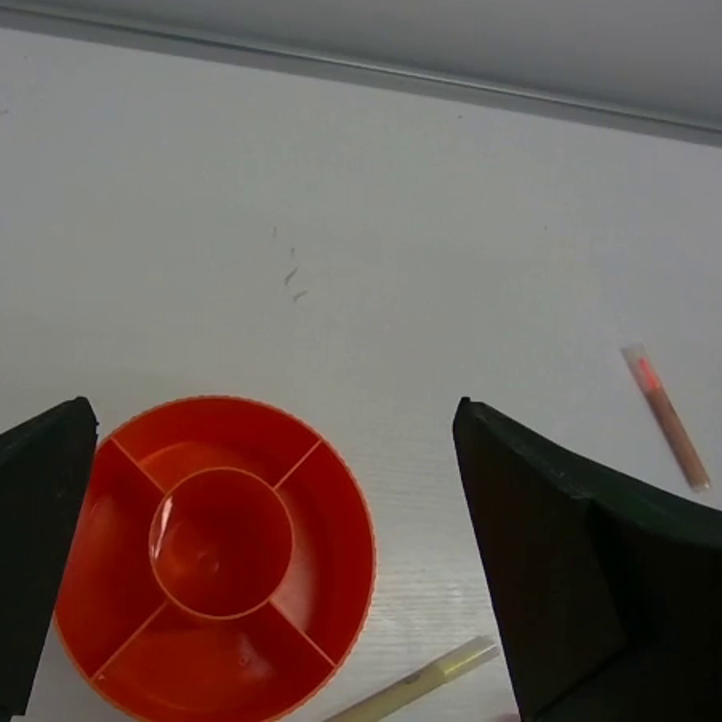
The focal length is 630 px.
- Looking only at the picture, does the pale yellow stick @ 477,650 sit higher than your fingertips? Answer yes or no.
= No.
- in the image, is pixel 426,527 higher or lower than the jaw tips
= Lower.
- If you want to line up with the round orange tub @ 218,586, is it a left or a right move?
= left
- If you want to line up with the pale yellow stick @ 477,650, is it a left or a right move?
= right
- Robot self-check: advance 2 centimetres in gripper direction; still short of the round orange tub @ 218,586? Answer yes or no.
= Yes.
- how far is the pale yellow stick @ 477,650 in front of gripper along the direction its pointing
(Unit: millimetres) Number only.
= 14
